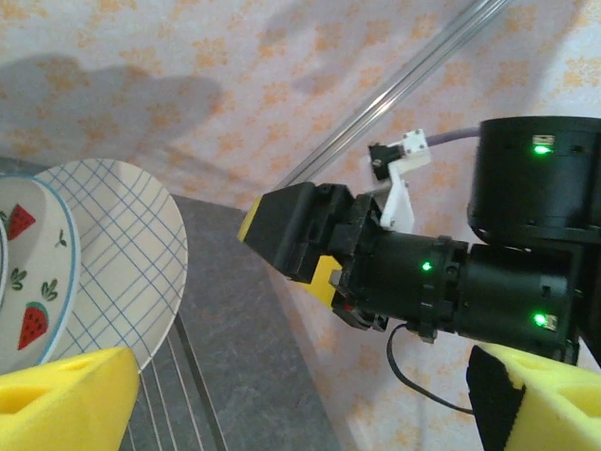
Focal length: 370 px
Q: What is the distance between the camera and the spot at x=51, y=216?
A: 31.1 centimeters
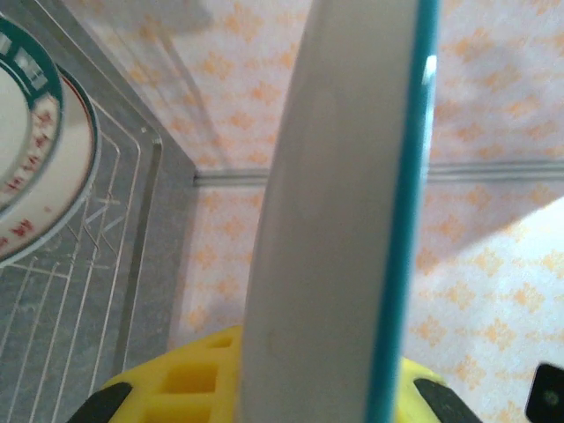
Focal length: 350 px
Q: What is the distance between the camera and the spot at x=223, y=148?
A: 76.6 centimeters
